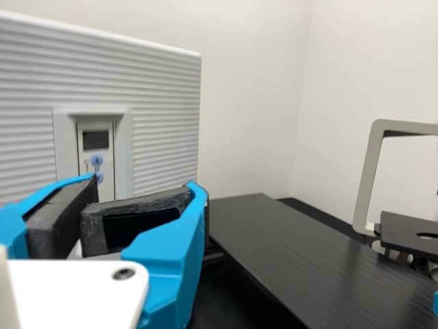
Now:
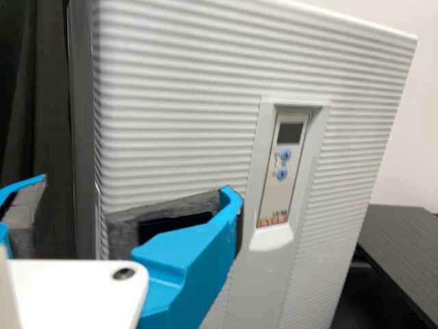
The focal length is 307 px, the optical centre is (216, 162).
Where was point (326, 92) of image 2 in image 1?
[124, 101]
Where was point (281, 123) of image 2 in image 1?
[83, 131]
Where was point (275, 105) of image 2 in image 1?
[70, 115]
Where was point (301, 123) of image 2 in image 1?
[106, 130]
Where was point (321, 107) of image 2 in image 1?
[123, 115]
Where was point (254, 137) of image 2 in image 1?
[54, 146]
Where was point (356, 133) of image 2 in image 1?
[166, 135]
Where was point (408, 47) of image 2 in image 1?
[194, 63]
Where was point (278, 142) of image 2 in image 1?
[85, 149]
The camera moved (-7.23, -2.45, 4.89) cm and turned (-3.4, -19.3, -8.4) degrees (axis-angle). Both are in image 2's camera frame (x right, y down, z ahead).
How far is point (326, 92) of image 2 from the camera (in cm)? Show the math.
Same point in image 1: (124, 101)
Lens distortion: small
Corrected for the turn = (124, 101) rotated by (3.4, 19.3, 8.4) degrees = (240, 79)
Parallax in x = 240 - 326 = -86 px
Pixels from centre = 240 - 216 = 24 px
Depth = (focal length * move right - pixels from centre * move ahead) / parallax = (307 * (-7.23) - 24 * 4.89) / (-86) = (-2219.61 - 117.36) / (-86) = -2336.97 / (-86) = 27.2 cm
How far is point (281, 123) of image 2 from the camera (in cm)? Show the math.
Same point in image 1: (83, 131)
Lens distortion: small
Corrected for the turn = (83, 131) rotated by (3.4, 19.3, 8.4) degrees = (200, 105)
Parallax in x = 200 - 281 = -81 px
Pixels from centre = 200 - 216 = -16 px
Depth = (focal length * move right - pixels from centre * move ahead) / parallax = (307 * (-7.23) - (-16) * 4.89) / (-81) = (-2219.61 - (-78.24)) / (-81) = -2141.37 / (-81) = 26.4 cm
